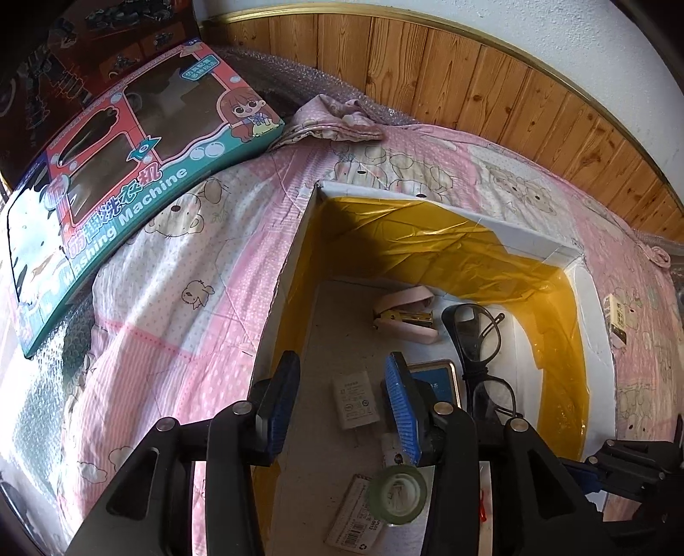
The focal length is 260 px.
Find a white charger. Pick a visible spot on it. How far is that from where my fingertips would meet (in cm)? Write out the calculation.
Where the fingertips would meet: at (341, 358), depth: about 13.1 cm
White charger: at (355, 400), depth: about 19.0 cm
Ahead = object depth - fingertip depth = 19.0 - 13.1 = 5.9 cm
Right of the fingertips: about 1.1 cm
Down from the fingertips: about 5.0 cm
Distance = sqrt(ahead^2 + right^2 + down^2) = sqrt(5.9^2 + 1.1^2 + 5.0^2) = 7.8 cm
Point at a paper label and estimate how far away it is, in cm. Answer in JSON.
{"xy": [355, 513], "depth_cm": 14.9}
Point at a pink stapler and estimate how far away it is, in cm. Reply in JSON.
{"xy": [406, 314], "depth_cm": 22.5}
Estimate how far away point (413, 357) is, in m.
0.23
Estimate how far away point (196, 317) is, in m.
0.23
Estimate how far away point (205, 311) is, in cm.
23.6
